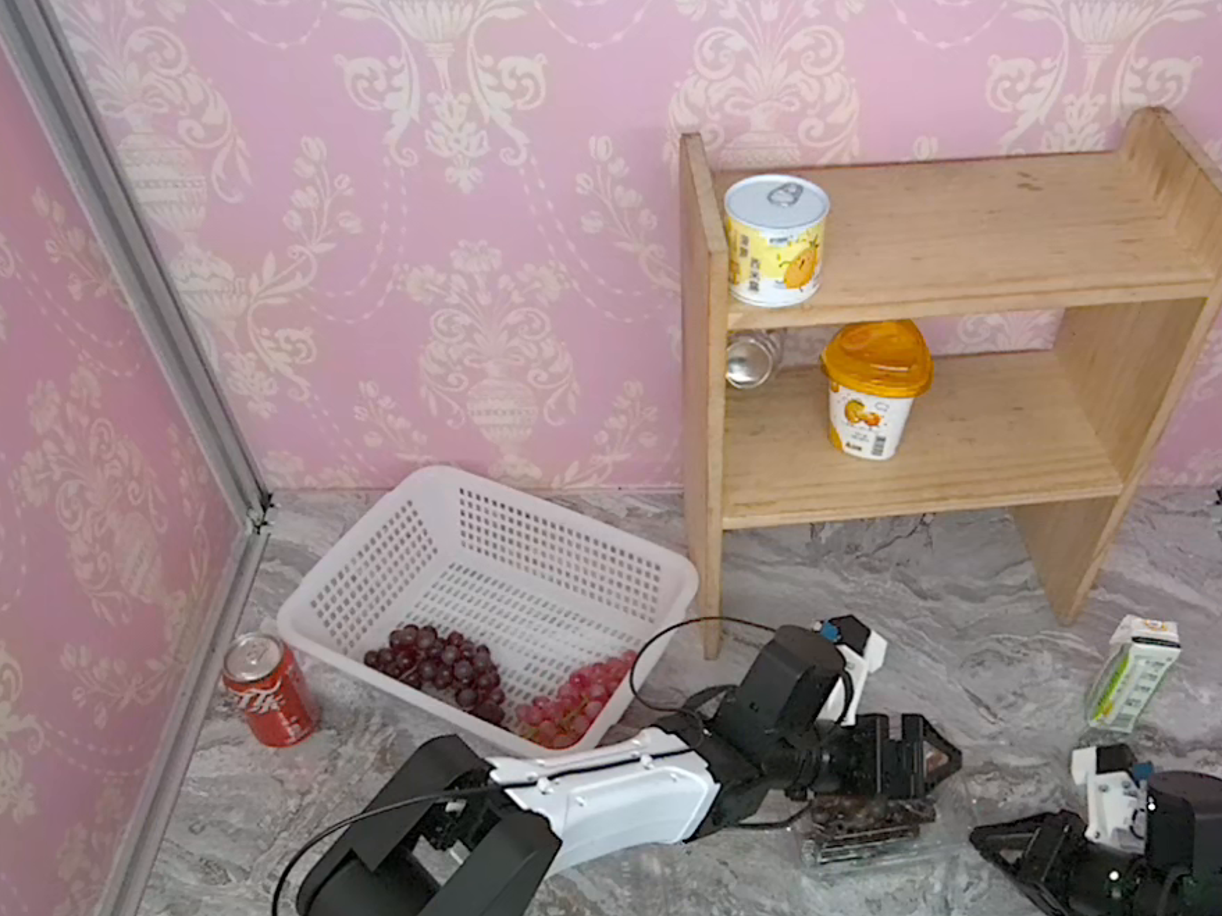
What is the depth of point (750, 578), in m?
1.16
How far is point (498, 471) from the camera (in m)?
1.24
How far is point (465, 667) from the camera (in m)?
1.01
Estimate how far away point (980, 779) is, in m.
0.99
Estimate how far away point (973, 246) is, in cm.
80.9
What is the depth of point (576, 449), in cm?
121.2
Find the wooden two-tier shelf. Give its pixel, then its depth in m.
(1000, 339), 1.095 m
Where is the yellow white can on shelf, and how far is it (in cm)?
(775, 249), 72.2 cm
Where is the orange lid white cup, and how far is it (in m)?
(875, 371), 0.895 m
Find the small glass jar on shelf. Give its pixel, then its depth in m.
(752, 355), 0.964 m
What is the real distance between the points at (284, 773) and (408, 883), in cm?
53.7
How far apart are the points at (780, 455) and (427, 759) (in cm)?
53.8
